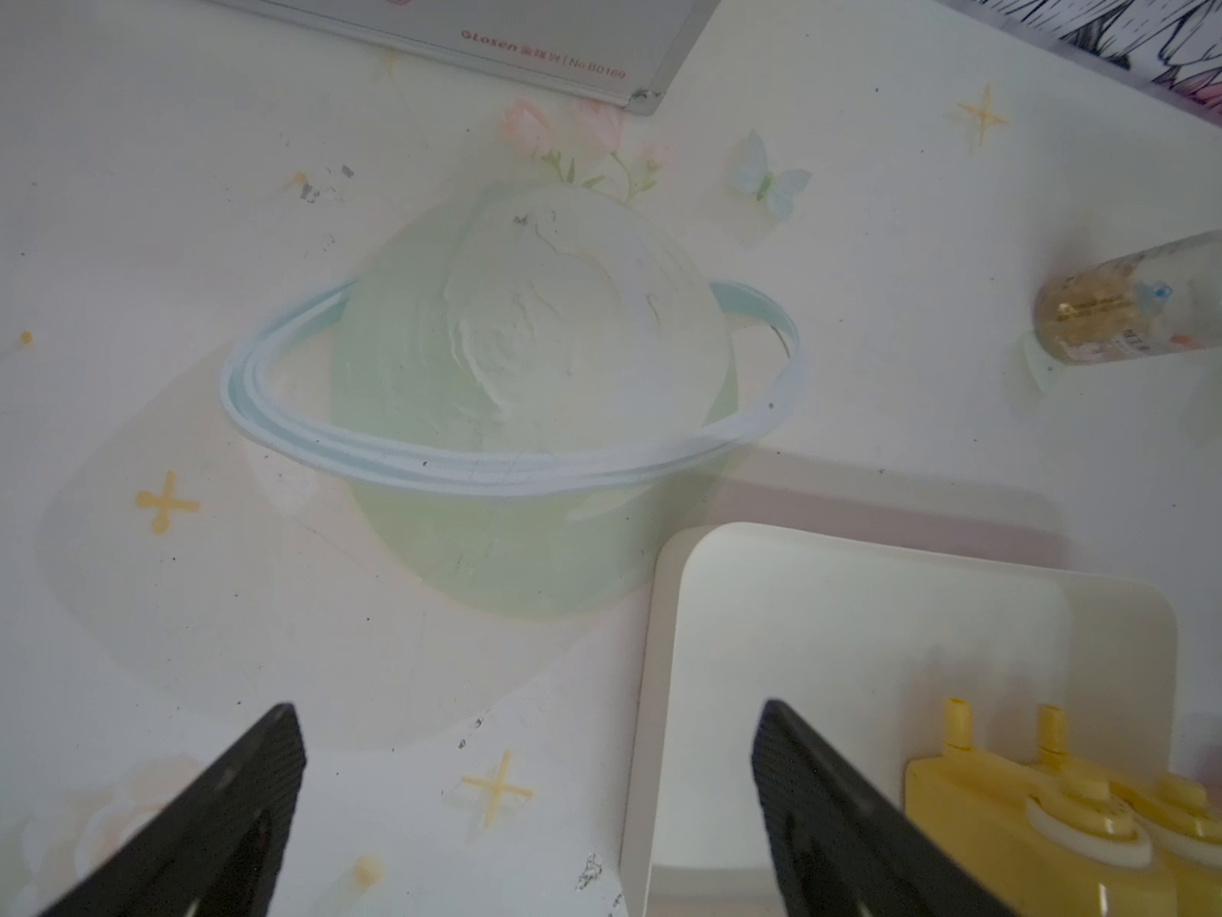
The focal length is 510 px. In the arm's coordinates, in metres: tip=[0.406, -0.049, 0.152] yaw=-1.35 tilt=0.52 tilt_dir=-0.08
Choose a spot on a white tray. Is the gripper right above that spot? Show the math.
White tray: pixel (848, 628)
Spot straight below the gripper: (484, 570)
Offset right in the image ~ 0.189 m
Offset up in the image ~ -0.035 m
Image right, in the arm's axes = (cos(yaw), sin(yaw)) = (cos(-1.35), sin(-1.35)) = (0.219, -0.976)
Image up, in the arm's axes = (-sin(yaw), cos(yaw)) = (0.976, 0.219)
Move = offset right * image right + offset up * image up = 0.189 * (0.219, -0.976) + (-0.035) * (0.976, 0.219) = (0.007, -0.192) m
Target = tip + move = (0.406, -0.049) + (0.007, -0.192) = (0.413, -0.241) m
Distance to move = sqrt(0.007**2 + (-0.192)**2) = 0.192 m
Lined up (within 0.02 m)? 0.192 >= 0.02, so no
